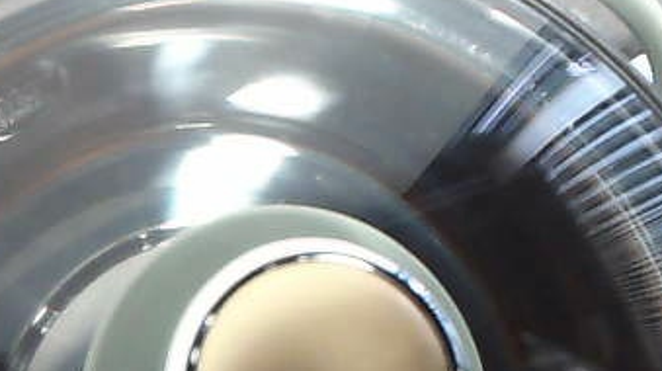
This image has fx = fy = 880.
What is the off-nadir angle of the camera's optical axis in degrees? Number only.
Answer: 22
